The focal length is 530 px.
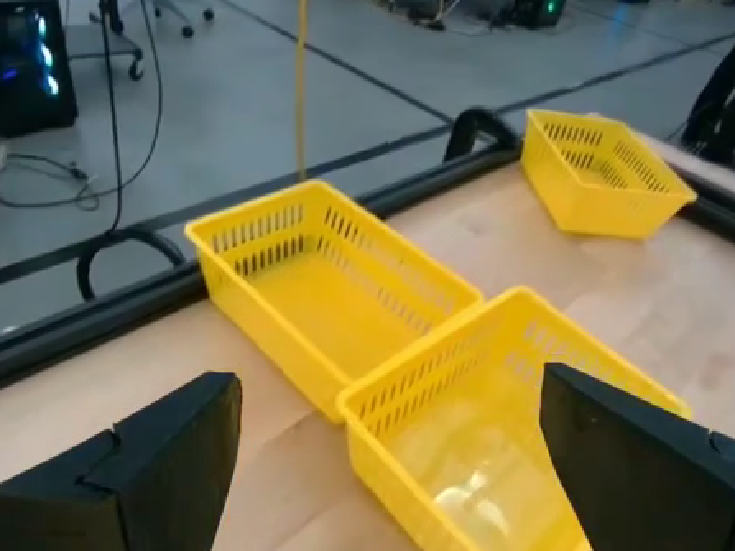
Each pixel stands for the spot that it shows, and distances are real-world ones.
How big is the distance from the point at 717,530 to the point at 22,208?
2020mm

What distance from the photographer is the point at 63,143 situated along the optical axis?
2015mm

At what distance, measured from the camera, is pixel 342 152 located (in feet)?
7.727

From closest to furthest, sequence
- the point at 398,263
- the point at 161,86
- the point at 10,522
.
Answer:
the point at 10,522, the point at 398,263, the point at 161,86

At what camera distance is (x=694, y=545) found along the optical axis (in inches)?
2.64

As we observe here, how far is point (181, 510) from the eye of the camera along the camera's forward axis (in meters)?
0.073

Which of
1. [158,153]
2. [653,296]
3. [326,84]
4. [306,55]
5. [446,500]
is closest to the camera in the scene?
[446,500]

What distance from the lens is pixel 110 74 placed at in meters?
2.433

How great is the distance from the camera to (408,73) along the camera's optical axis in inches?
126.85

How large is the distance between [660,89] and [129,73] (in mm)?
3347

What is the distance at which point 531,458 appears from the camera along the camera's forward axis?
301 mm

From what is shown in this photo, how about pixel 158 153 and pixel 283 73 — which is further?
pixel 283 73

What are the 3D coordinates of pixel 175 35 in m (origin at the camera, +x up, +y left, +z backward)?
(1.422, 1.143, -3.117)

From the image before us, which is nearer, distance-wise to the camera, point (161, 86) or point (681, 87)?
point (161, 86)

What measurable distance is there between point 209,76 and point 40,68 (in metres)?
0.912

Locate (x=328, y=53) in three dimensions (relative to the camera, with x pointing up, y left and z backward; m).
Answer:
(1.359, 0.247, -3.280)

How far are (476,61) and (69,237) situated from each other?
2.854 metres

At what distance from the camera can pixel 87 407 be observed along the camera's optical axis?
0.274 metres

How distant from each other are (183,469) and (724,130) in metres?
3.326

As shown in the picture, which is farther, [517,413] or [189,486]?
[517,413]

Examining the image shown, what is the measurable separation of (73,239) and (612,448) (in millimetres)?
1808

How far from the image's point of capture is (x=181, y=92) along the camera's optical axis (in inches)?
100.04

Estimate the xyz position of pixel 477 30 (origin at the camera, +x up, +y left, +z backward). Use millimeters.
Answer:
(1858, -829, -4119)
